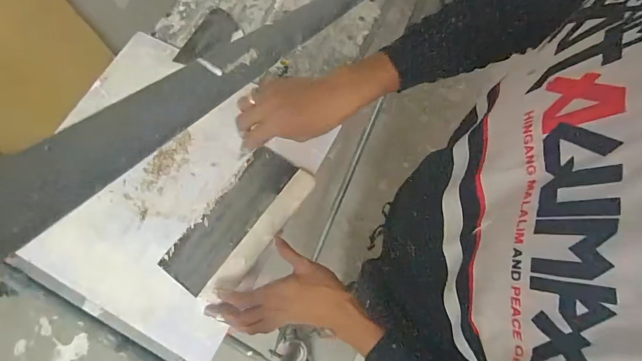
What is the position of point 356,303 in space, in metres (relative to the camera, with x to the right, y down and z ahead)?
(0.046, 0.161, 0.484)

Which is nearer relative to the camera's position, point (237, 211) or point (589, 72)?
point (589, 72)

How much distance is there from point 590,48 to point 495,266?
16.8 cm

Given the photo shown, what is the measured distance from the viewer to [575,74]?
0.843 feet

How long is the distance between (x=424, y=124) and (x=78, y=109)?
1.34 meters

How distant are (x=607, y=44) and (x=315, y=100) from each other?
293mm

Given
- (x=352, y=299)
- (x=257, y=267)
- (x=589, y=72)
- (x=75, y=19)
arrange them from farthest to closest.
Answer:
(x=75, y=19)
(x=257, y=267)
(x=352, y=299)
(x=589, y=72)

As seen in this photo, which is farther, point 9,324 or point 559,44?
point 9,324

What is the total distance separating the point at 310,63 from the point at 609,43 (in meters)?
0.51

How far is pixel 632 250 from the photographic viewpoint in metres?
0.20

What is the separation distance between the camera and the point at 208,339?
540 mm

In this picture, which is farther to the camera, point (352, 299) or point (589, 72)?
point (352, 299)

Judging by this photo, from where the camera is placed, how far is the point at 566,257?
0.23m

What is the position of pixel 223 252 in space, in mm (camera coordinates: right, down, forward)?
(-148, 110, 563)

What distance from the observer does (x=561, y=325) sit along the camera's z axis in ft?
0.74

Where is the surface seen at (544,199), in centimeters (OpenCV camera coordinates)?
(15.7, 1.4, 25.8)

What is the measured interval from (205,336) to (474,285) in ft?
1.33

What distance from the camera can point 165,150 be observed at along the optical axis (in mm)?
611

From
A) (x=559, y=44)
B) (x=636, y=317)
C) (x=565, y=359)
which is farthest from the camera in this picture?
(x=559, y=44)

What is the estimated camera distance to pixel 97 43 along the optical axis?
5.741 ft

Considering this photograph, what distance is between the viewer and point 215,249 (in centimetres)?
56.6

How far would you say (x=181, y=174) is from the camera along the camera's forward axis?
0.60 m

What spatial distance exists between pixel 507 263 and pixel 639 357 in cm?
9.6
